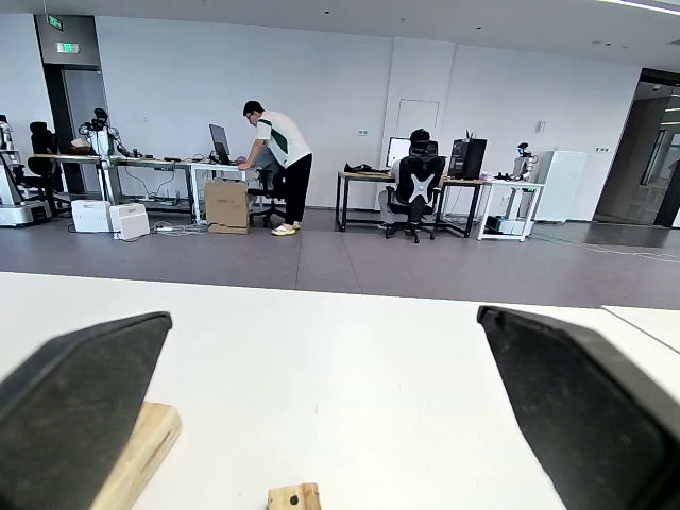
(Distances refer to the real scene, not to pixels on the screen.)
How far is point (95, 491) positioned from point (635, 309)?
669 mm

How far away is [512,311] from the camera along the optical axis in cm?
8.3

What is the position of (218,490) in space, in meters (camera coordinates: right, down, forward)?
(-0.069, 0.124, 0.190)

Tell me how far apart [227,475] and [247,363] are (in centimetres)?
11.2

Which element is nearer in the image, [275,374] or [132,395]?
[132,395]

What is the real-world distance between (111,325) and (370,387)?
24.0 centimetres

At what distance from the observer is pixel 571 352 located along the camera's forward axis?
0.063 meters

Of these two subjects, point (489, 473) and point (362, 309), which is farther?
point (362, 309)

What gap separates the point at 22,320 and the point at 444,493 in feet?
1.472

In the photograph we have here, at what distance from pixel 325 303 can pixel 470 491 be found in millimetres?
259

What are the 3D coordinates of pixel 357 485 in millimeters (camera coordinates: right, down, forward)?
(13, 129, 203)

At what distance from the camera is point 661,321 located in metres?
0.465

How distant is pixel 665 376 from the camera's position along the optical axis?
33.9cm

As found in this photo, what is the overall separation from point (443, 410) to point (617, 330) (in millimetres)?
328

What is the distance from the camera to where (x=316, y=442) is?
0.227 meters

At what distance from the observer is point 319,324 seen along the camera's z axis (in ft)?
1.225

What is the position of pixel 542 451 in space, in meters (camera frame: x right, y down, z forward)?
(0.047, 0.039, 0.074)

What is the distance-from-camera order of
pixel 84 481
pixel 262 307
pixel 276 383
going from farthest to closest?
1. pixel 262 307
2. pixel 276 383
3. pixel 84 481

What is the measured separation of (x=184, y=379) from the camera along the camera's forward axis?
0.280 metres

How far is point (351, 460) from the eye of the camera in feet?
0.714

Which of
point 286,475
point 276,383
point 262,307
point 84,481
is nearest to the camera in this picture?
point 84,481

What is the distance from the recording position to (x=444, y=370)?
31.5cm

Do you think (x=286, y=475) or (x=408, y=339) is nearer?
(x=286, y=475)
